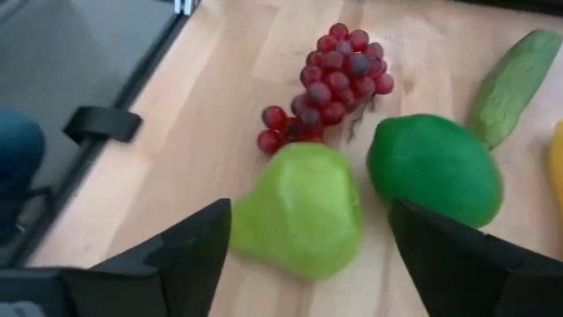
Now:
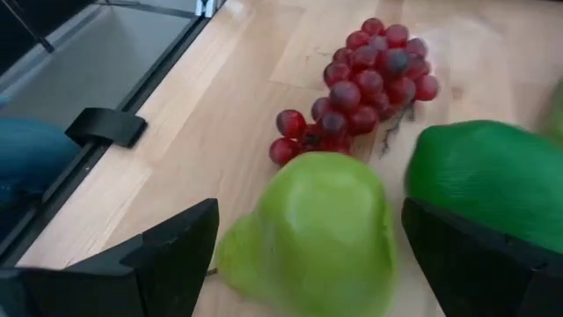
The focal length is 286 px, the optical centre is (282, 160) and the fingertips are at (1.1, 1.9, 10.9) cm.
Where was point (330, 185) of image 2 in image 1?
[313, 169]
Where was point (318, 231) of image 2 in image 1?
[306, 207]
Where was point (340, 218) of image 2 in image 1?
[322, 195]
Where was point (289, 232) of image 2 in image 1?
[283, 209]
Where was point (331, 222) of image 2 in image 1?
[315, 198]
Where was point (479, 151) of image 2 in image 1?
[420, 140]
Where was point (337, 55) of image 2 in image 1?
[310, 57]
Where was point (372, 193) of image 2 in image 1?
[344, 175]
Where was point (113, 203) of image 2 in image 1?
[120, 194]
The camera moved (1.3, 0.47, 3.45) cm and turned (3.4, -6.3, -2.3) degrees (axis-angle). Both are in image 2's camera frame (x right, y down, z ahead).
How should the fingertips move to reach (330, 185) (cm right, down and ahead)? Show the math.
In image 1: (313, 169)
Lens distortion: small
Without the rotation = (313, 169) rotated by (-3.4, 6.3, 2.3) degrees = (345, 188)
Parallax in x = 345 - 330 = 15 px
Pixels from centre = 345 - 282 = 63 px
Depth = (focal length * move right - pixels from centre * move ahead) / parallax = (286 * 1.3 - 63 * 3.45) / 15 = (371.8 - 217.35) / 15 = 154.45 / 15 = 10.3 cm
Right of the camera = (x - centre x) * depth / focal length = (330 - 282) * 10.3 / 286 = 1.7 cm
Down from the camera = (y - centre y) * depth / focal length = (185 - 160) * 10.3 / 286 = 0.9 cm
Offset = (right, down, depth) - fingertips = (1.7, 0.9, 10.3) - (1.1, 1.9, 10.9) = (0.6, -1.0, -0.6) cm
Is that point where the fingertips would close? maybe
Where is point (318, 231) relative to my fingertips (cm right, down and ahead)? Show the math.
In image 1: (306, 207)
Lens distortion: small
Without the rotation = (306, 207) rotated by (-3.4, 6.3, 2.3) degrees = (336, 227)
Parallax in x = 336 - 318 = 18 px
Pixels from centre = 336 - 282 = 54 px
Depth = (focal length * move right - pixels from centre * move ahead) / parallax = (286 * 1.3 - 54 * 3.45) / 18 = (371.8 - 186.3) / 18 = 185.5 / 18 = 10.3 cm
Right of the camera = (x - centre x) * depth / focal length = (318 - 282) * 10.3 / 286 = 1.3 cm
Down from the camera = (y - centre y) * depth / focal length = (231 - 160) * 10.3 / 286 = 2.6 cm
Offset = (right, down, depth) - fingertips = (1.3, 2.6, 10.3) - (1.1, 1.9, 10.9) = (0.2, 0.7, -0.6) cm
Is that point where the fingertips would close? yes
